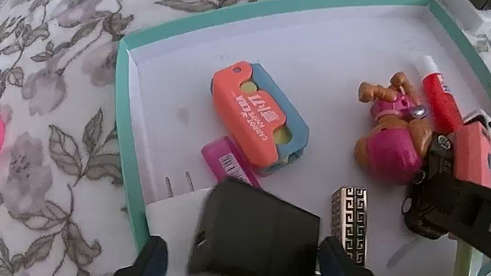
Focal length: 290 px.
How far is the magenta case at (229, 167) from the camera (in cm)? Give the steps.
True span ≈ 2.1 cm
Edges: (215, 177), (245, 158)
Span in pixels = √((245 − 215)² + (177 − 158)²) = 36 px
Depth = focal length × true span ÷ span in pixels = 290 × 2.1 ÷ 36 = 16.9 cm
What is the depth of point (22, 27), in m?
0.241
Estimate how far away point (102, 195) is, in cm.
17.3
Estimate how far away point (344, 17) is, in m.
0.215
